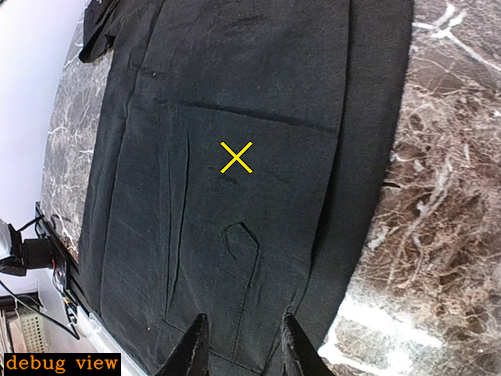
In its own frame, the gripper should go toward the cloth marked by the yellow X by 0.6 cm left and 2.5 cm up.
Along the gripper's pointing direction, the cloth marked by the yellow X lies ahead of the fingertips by 12.0 cm.
